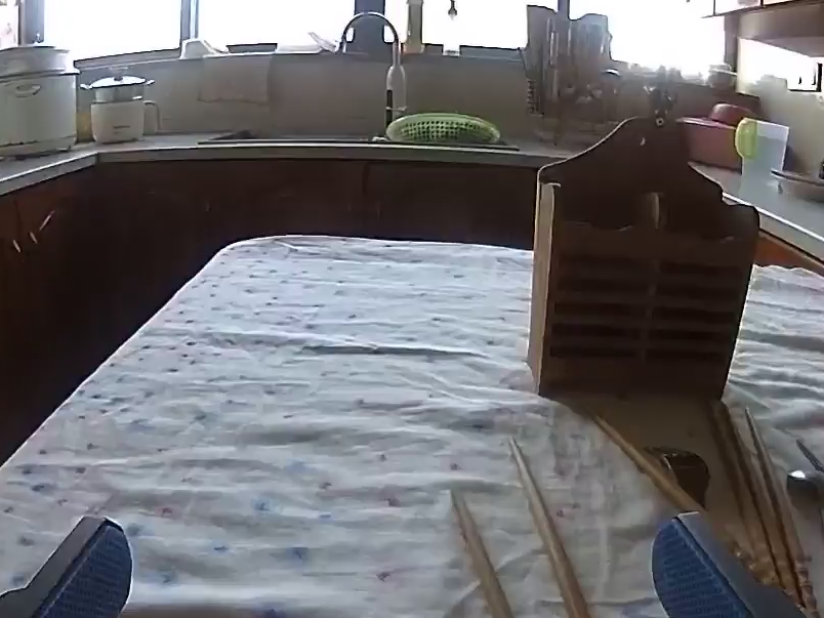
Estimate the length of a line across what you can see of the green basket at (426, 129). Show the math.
Physical span ~ 28.6 cm
Edges: (386, 129), (498, 129)
Span in the image = 498 - 386 = 112 px
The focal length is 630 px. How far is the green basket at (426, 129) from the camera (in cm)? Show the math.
Depth = focal length * physical span / span in the image = 630 * 28.6 / 112 = 160.9 cm
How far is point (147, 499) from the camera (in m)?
0.290
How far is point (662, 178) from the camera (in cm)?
41.2
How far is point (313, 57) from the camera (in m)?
1.824
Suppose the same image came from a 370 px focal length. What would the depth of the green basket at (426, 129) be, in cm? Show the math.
Depth = focal length * physical span / span in the image = 370 * 28.6 / 112 = 94.5 cm
